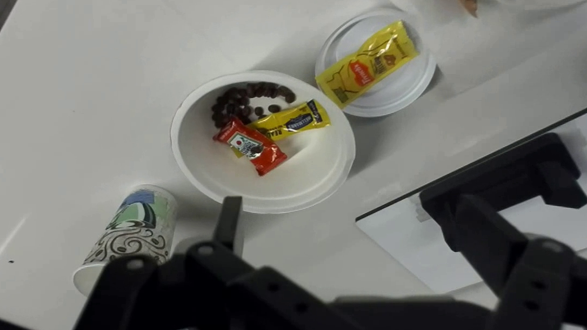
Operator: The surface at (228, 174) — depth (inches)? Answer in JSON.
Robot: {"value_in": 15.1}
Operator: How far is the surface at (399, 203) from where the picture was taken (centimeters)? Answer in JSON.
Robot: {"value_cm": 44.7}
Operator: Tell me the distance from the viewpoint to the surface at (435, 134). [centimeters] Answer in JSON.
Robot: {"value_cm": 38.1}
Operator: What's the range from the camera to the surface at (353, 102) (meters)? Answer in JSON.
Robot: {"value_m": 0.338}
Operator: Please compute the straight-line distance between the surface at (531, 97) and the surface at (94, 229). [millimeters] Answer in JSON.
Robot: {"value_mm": 512}
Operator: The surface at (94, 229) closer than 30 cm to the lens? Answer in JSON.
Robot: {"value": false}
